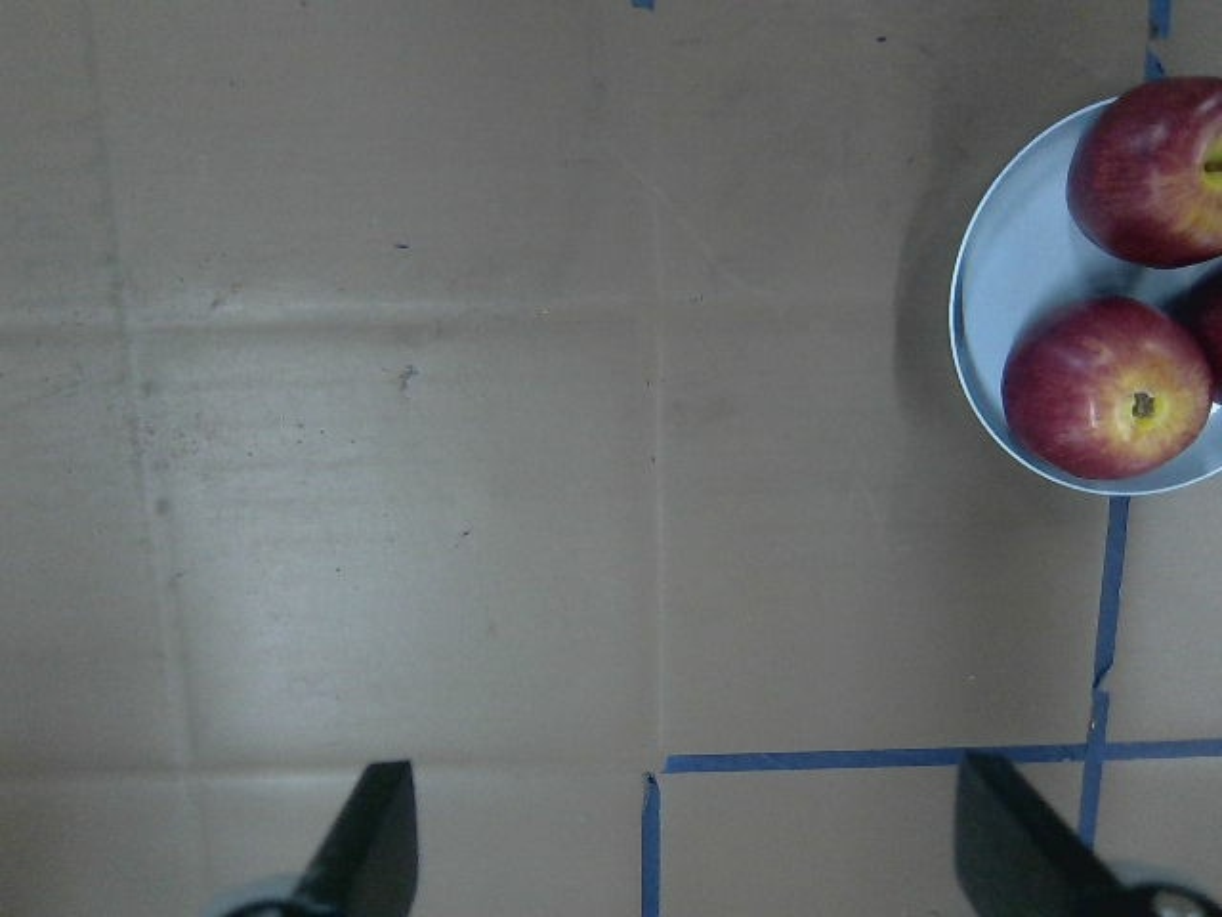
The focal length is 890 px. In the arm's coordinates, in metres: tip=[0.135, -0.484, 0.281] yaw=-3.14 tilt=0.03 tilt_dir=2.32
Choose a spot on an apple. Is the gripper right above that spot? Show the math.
Apple: pixel (1104, 386)
Where the gripper would land: (632, 505)
Offset right in the picture ≈ 0.195 m
Offset up in the picture ≈ 0.058 m
Picture right, in the arm's axes = (cos(yaw), sin(yaw)) = (cos(-3.14), sin(-3.14)) = (-1.000, -0.002)
Picture up, in the arm's axes = (-sin(yaw), cos(yaw)) = (0.002, -1.000)
Move = offset right × picture right + offset up × picture up = 0.195 × (-1.000, -0.002) + 0.058 × (0.002, -1.000) = (-0.195, -0.058) m
New position = tip + move = (0.135, -0.484) + (-0.195, -0.058) = (-0.060, -0.542) m
Length of the move = √((-0.195)² + (-0.058)²) = 0.203 m
Lined up (within 0.02 m)? 0.203 ≥ 0.02, so no
